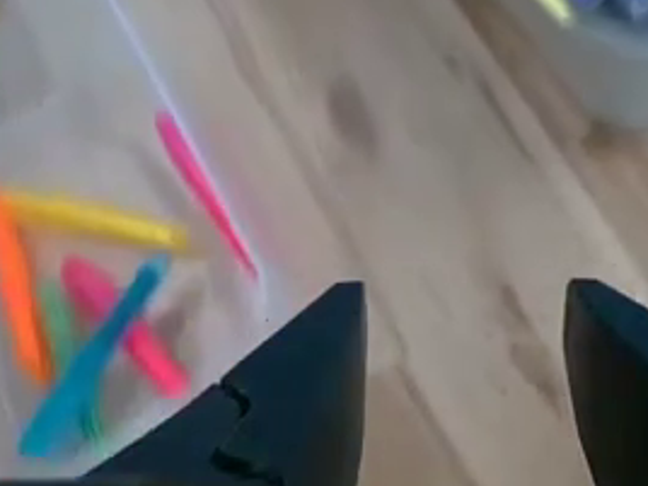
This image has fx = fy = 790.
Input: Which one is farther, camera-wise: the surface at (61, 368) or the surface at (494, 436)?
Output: The surface at (61, 368)
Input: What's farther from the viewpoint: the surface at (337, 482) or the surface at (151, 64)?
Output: The surface at (151, 64)
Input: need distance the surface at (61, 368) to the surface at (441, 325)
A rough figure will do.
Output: ~0.15 meters
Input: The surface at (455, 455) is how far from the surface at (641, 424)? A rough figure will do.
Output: ~0.22 meters
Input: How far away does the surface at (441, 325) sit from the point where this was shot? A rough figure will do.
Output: ~0.30 meters
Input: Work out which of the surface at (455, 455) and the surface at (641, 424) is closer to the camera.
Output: The surface at (641, 424)
